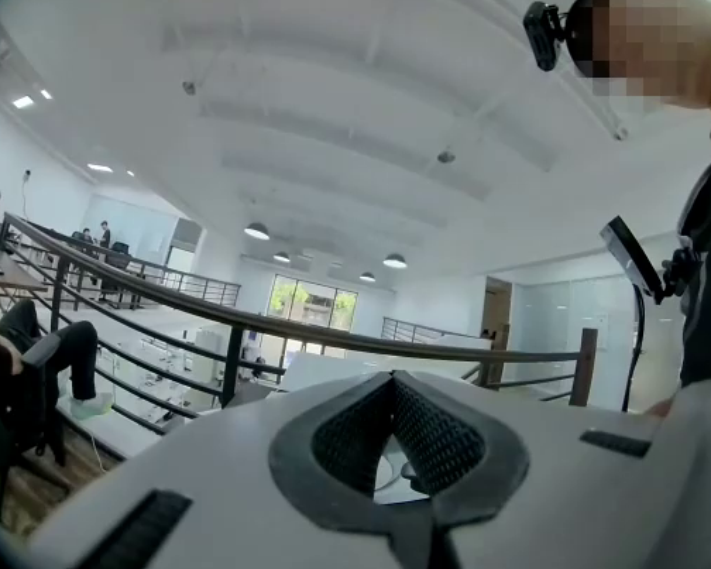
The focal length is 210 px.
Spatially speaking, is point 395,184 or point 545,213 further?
point 395,184

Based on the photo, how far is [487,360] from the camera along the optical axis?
1214mm

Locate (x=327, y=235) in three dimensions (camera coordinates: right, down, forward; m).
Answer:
(-0.897, -1.559, 6.724)

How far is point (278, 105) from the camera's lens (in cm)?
265.5

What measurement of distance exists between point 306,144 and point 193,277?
4.107 m

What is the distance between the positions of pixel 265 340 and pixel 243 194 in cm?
467.1

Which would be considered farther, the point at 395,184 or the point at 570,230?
the point at 395,184

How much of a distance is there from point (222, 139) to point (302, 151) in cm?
174.3

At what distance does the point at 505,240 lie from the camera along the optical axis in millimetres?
3009

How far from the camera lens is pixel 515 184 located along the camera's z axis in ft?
9.254

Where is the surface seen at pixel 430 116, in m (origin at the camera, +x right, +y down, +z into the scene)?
(0.952, -2.279, 2.257)

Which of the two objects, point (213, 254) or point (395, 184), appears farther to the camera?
point (213, 254)

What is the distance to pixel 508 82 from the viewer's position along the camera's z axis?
52.55 inches

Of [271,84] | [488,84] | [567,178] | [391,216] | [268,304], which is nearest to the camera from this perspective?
[488,84]

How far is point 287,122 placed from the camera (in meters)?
2.992

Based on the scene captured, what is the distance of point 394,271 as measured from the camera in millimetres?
7444

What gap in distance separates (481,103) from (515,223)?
1.984m

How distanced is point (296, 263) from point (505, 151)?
665.0cm

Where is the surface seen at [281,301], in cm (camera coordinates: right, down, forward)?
(-248.6, 58.2, 717.3)

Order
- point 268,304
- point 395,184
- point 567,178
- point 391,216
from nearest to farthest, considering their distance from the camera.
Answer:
point 567,178, point 395,184, point 391,216, point 268,304

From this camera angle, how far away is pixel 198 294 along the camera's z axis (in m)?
5.092

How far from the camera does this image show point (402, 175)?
3706 mm

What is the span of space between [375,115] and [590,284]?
5.018 m
